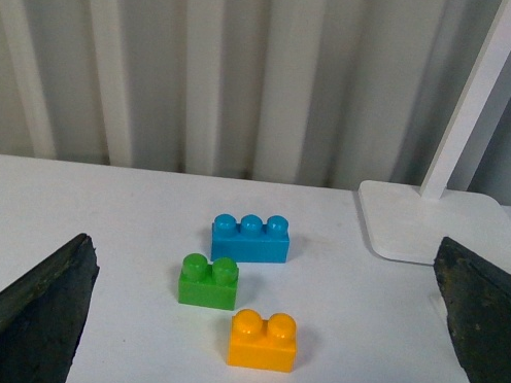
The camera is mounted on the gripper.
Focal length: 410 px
> Going by the picture from the wrist, should the gripper shift up or shift down to point at the yellow block? Answer in a sentence.
To be aimed dead at the yellow block, I should move in my camera view down.
> Measured only along the gripper's pointing direction, how far away from the fingertips is the yellow block? Answer in a sentence.
The forward distance from the fingertips along the tool axis to the yellow block is 17.1 cm.
